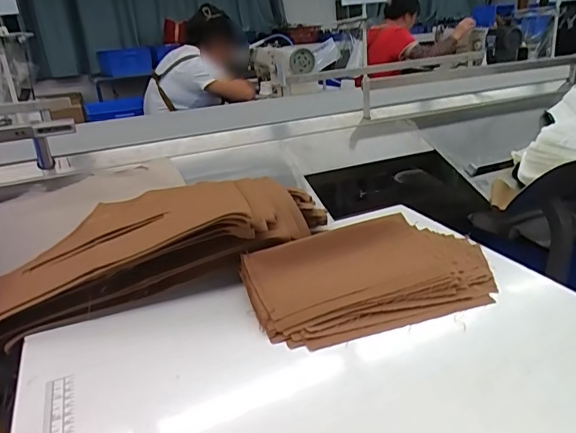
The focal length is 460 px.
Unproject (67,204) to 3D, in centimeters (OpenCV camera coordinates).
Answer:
(-37.9, -2.1, 79.1)

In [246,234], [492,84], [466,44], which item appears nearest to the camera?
[246,234]

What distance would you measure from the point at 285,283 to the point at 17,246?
21.49 inches

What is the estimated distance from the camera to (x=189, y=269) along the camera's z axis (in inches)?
20.26

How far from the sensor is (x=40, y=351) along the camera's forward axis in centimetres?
45.3

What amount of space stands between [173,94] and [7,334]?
1.731 metres

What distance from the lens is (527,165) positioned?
3.120 feet

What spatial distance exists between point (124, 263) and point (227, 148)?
0.523m

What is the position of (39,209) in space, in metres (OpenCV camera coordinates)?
(-0.422, -0.011, 0.783)

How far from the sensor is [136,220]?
0.556 metres

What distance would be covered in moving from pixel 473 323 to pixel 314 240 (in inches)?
7.44

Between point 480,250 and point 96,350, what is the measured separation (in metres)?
0.452

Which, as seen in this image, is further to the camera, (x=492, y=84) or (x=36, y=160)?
(x=492, y=84)

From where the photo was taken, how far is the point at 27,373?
42.3 cm

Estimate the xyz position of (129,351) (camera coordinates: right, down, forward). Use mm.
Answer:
(-154, 130, 447)

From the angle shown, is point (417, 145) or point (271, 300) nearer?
point (271, 300)

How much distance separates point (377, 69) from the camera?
1615mm

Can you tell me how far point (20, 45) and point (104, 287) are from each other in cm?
131.4

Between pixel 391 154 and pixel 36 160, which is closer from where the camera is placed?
pixel 36 160

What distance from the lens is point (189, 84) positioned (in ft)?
6.520

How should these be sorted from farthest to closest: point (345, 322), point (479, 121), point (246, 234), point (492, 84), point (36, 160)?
point (492, 84) > point (479, 121) > point (36, 160) > point (246, 234) > point (345, 322)

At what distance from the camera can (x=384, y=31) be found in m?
2.422

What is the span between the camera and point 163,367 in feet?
1.381
